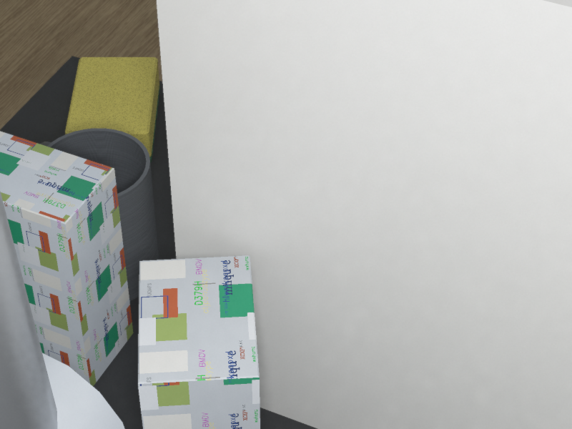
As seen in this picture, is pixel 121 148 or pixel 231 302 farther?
pixel 121 148

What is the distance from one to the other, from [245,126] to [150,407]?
0.176 m

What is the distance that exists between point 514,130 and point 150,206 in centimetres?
37.7

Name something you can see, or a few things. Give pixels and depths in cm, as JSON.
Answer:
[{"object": "box", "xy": [198, 344], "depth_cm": 77.1}]

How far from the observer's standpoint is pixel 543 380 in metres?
0.788

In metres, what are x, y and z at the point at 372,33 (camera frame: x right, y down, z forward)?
(0.045, -0.095, 0.678)

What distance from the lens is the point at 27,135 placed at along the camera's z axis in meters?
1.162

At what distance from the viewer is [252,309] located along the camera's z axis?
792 mm

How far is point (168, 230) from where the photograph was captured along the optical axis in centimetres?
107.1

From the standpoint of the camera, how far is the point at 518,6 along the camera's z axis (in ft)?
2.065

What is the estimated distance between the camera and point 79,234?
855mm

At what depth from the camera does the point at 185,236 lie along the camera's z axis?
0.849 metres

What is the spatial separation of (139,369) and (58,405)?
0.051 meters

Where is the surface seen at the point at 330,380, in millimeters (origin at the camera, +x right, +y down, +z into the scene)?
(30, 113, 880)

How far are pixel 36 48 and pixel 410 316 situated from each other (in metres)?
1.819

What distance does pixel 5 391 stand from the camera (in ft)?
2.208

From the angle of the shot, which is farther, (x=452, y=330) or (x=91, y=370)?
(x=91, y=370)

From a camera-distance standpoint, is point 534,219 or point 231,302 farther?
point 231,302
